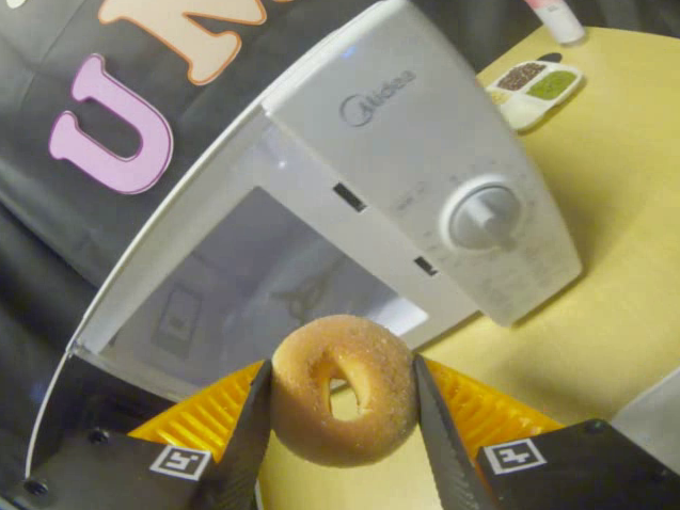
Operator: Tell me how far into the scene the surface at (239,452) sits, measured from the camera.
Robot: ~0.080m
Operator: how far between the surface at (410,193) and the surface at (183,208)
Robot: ~0.123m
Operator: Tell me if the surface at (89,177) is nearer to the camera than 0.95m. (yes/no)
Robot: Yes
Operator: Check: the surface at (597,124) nearer than 0.2m to camera? (yes/no)
Robot: No
Operator: Distance from camera: which is greater, the surface at (603,314) or the surface at (314,362)?
Robot: The surface at (603,314)
Operator: What's the camera depth reading for the surface at (410,193)?
Robot: ~0.154m
Operator: Distance of the surface at (183,208) from the lens?
Robot: ~0.175m
